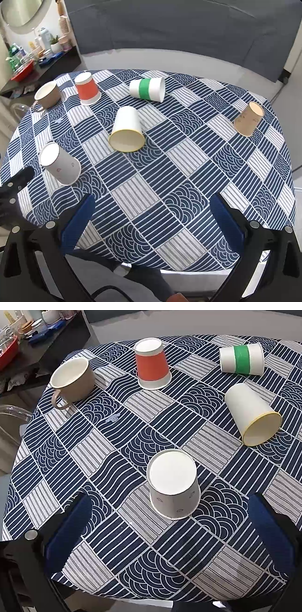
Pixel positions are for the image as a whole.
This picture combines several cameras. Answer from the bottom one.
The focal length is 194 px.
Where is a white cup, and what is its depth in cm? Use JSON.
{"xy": [173, 484], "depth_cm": 19.9}
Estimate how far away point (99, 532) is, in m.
0.260
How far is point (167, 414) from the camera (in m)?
0.358
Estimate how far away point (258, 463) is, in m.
0.291
